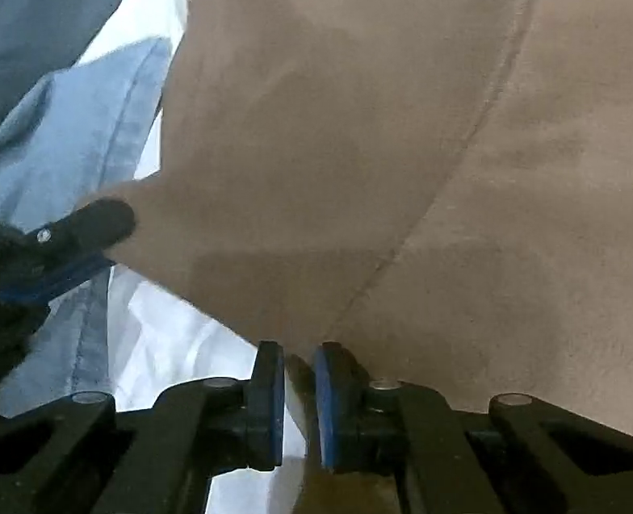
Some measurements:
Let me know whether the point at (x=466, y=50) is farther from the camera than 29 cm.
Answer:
no
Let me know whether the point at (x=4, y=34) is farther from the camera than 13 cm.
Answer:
yes
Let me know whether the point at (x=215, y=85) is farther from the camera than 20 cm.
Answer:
yes
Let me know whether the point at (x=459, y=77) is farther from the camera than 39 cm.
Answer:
no
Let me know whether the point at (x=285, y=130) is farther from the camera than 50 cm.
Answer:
no
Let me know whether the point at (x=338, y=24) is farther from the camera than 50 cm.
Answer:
no
